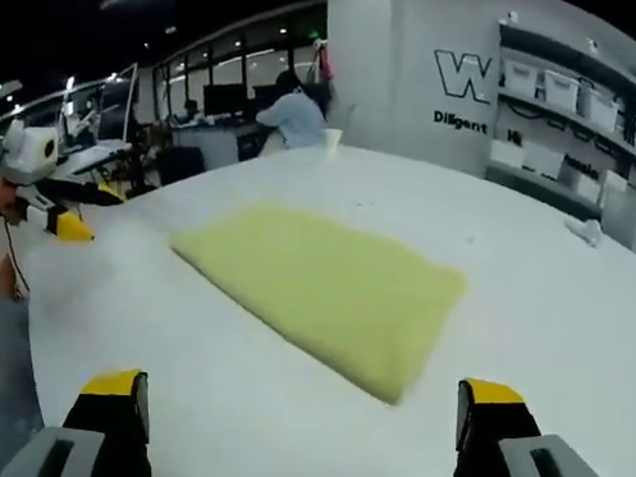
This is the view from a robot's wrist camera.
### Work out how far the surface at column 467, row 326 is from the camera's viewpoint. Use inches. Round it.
Looking through the camera, the surface at column 467, row 326 is about 10in away.

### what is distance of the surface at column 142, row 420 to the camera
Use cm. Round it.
Looking through the camera, the surface at column 142, row 420 is about 6cm away.

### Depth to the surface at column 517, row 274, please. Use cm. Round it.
Seen from the camera, the surface at column 517, row 274 lies at a depth of 34cm.

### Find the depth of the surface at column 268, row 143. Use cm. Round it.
Relative to the camera, the surface at column 268, row 143 sits at a depth of 224cm.

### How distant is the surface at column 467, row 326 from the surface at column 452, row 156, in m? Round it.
The 3D distance between the surface at column 452, row 156 and the surface at column 467, row 326 comes to 2.46m.

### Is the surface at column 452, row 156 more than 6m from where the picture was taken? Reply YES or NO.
NO

